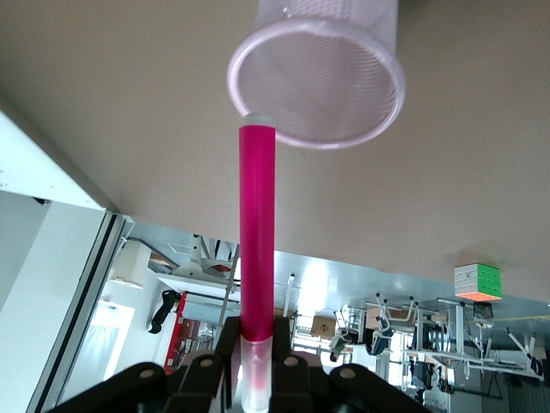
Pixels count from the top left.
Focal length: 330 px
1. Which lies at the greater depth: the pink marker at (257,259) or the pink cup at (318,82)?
pink cup
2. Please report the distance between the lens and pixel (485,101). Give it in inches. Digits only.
10.8
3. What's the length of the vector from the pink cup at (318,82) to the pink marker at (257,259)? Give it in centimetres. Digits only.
13.5
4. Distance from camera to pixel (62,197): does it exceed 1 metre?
no
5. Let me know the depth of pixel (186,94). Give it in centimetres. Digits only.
33.2
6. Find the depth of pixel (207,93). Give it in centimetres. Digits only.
32.5
